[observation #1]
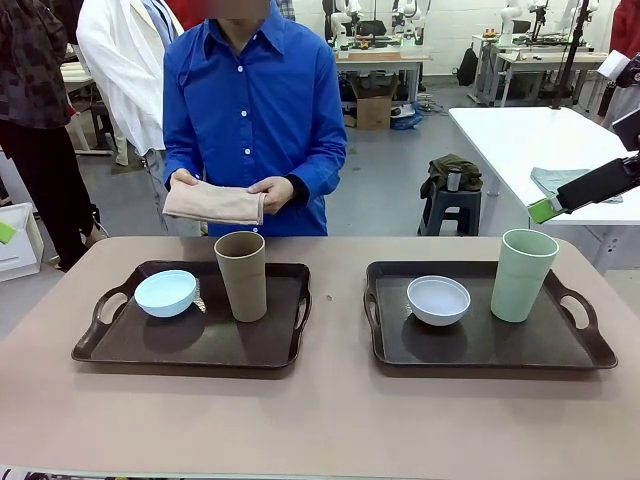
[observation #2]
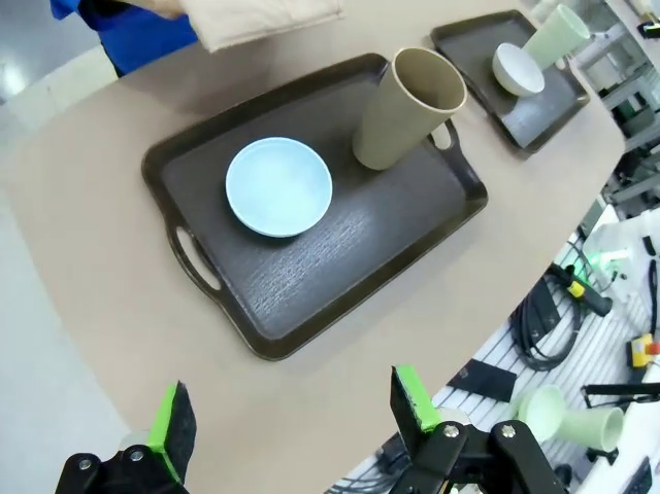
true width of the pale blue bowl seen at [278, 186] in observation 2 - 4.6 in
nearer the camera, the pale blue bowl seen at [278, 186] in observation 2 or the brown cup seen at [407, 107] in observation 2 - the brown cup
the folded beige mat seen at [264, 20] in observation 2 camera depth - 12.9 in
